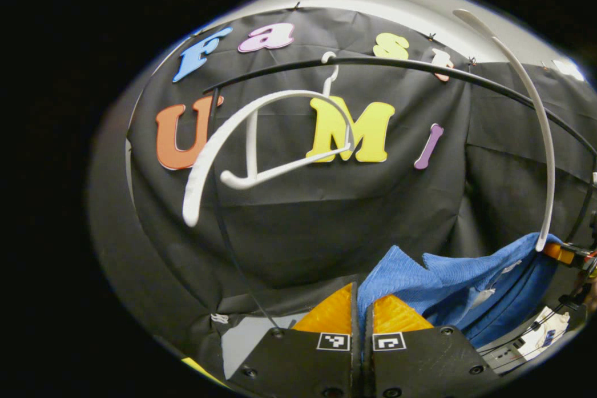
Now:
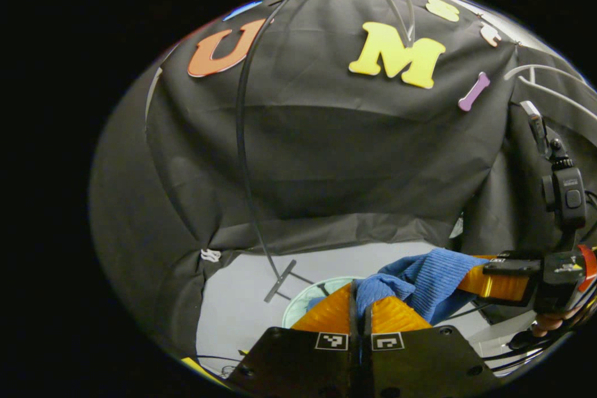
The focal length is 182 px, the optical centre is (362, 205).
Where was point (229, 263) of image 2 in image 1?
[237, 324]
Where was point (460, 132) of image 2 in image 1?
[422, 189]
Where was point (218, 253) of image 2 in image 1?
[226, 317]
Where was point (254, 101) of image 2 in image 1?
[230, 202]
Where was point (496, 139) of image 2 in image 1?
[457, 186]
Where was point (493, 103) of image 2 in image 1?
[450, 149]
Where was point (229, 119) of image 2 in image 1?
[213, 214]
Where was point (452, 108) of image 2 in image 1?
[410, 171]
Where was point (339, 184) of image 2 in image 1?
[320, 258]
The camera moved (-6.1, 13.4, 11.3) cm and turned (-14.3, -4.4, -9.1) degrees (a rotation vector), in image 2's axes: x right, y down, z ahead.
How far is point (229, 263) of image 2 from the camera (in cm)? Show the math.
Same point in image 1: (237, 324)
Lens distortion: too large to triangulate
Estimated depth ~ 75.9 cm
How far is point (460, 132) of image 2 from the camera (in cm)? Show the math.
Same point in image 1: (422, 189)
Lens distortion: too large to triangulate
Estimated depth ~ 64.8 cm
